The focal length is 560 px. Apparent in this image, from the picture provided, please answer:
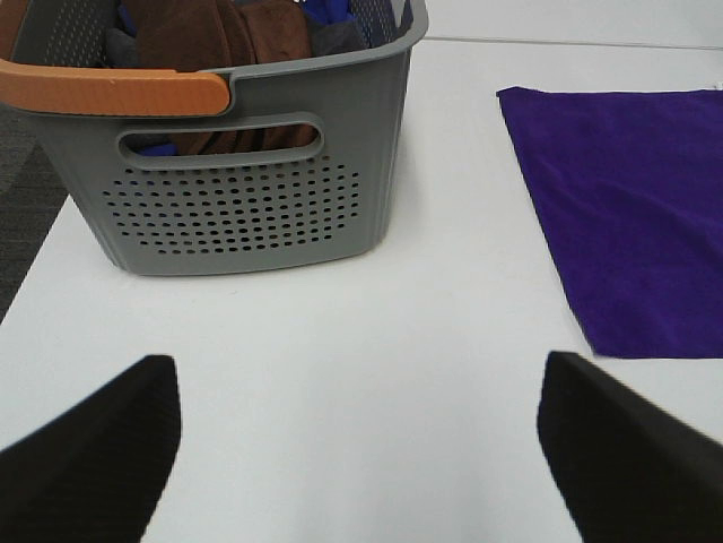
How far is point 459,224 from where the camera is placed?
1.609ft

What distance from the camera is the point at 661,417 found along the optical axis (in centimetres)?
9.1

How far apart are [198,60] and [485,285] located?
0.299 metres

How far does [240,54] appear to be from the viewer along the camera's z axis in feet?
1.521

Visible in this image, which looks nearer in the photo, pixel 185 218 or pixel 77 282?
pixel 185 218

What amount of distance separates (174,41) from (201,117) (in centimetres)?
20.6

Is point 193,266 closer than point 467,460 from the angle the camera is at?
No

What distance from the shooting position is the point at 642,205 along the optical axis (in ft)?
1.661

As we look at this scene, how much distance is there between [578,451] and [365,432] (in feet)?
0.916

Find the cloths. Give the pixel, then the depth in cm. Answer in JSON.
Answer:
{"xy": [215, 34], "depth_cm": 47.4}

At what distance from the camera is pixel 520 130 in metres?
0.578

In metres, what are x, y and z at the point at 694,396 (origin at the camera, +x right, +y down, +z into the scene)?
(0.231, 0.103, 0.389)

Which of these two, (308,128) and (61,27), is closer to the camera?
(308,128)

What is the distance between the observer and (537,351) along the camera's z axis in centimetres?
41.0

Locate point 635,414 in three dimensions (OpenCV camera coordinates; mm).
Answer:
(44, 27, 91)

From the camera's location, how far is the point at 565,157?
1.809 ft

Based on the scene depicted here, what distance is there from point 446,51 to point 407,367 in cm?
43.1

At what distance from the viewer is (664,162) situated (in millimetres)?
549
